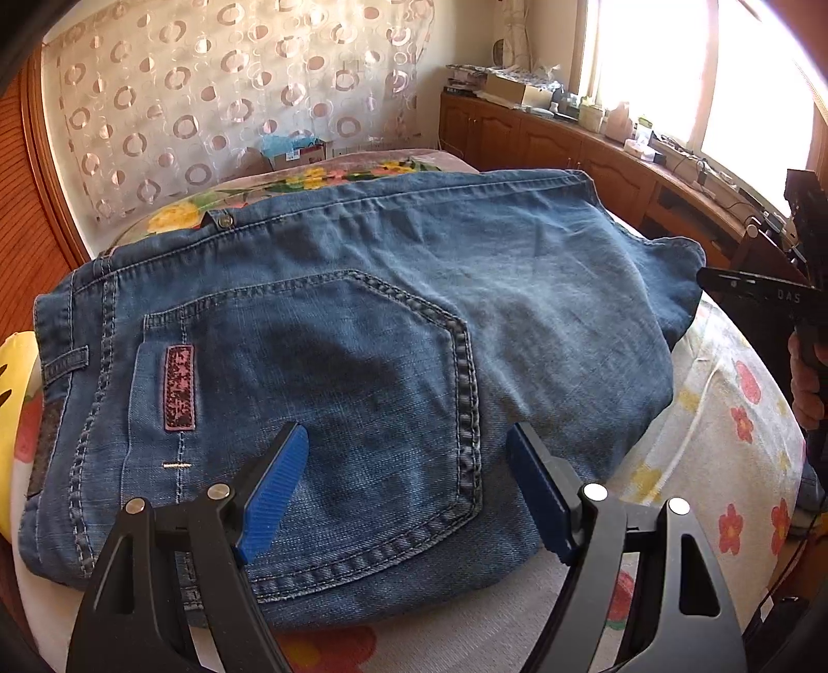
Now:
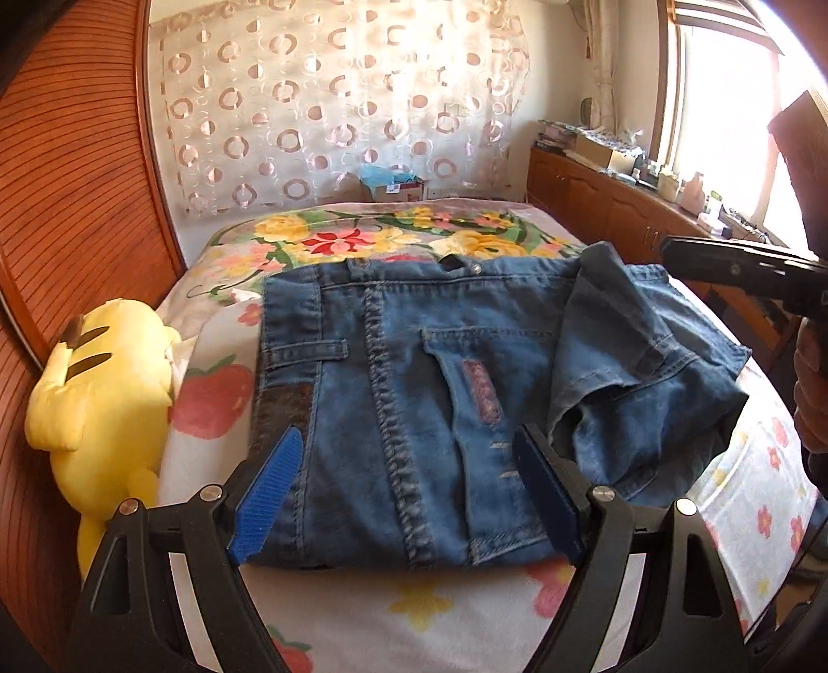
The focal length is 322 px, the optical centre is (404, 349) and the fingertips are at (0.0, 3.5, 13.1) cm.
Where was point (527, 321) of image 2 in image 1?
[290, 270]
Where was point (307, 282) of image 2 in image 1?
[65, 291]
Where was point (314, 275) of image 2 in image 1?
[71, 281]
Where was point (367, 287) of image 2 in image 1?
[106, 280]
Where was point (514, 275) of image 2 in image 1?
[284, 214]
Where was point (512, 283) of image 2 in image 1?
[280, 226]
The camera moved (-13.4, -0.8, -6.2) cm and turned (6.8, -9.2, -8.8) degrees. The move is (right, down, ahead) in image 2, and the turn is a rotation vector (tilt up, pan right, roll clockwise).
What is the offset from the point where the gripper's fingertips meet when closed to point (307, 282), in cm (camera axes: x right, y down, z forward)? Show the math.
Match in image 1: (65, 291)
Lens distortion: too large to triangulate
Estimated depth ~ 22.7 cm
Right of the camera ~ -7.2 cm
Down from the camera ~ -5.0 cm
Offset = (right, down, depth) - fingertips = (-7.2, -5.0, 22.7) - (0.0, 3.5, 13.1) = (-7.2, -8.5, 9.6) cm
Between the fingers? no
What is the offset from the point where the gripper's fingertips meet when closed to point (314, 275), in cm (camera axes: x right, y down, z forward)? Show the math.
Match in image 1: (71, 281)
Lens distortion: too large to triangulate
Estimated depth ~ 23.0 cm
Right of the camera ~ -6.8 cm
Down from the camera ~ -5.6 cm
Offset = (right, down, depth) - fingertips = (-6.8, -5.6, 23.0) - (0.0, 3.5, 13.1) = (-6.8, -9.1, 9.9) cm
Between the fingers? no
